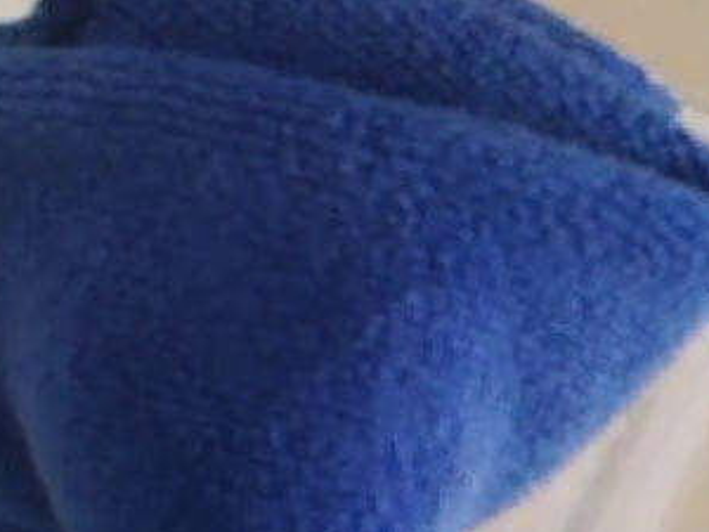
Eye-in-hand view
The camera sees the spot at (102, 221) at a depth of 93 millimetres.
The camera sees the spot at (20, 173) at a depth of 95 millimetres.
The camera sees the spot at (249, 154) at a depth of 90 millimetres.
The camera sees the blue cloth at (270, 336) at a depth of 91 millimetres.
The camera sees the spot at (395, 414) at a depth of 92 millimetres.
